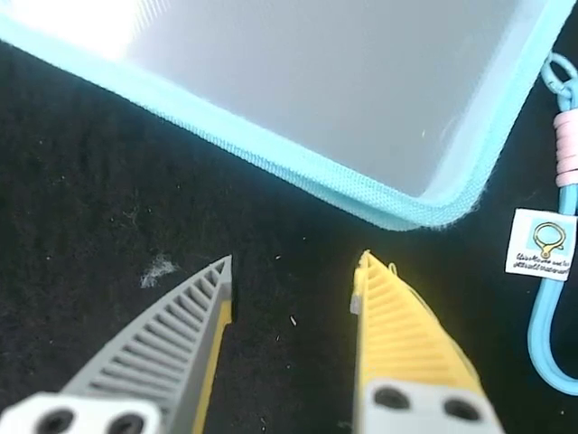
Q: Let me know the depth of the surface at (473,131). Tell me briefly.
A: That's 174 millimeters.
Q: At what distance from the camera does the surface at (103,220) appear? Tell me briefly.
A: It's 177 millimeters away.
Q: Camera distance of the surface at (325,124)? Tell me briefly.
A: Roughly 181 millimeters.
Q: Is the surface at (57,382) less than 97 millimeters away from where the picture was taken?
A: Nope.
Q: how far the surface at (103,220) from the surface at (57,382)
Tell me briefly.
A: Somewhere around 71 millimeters.
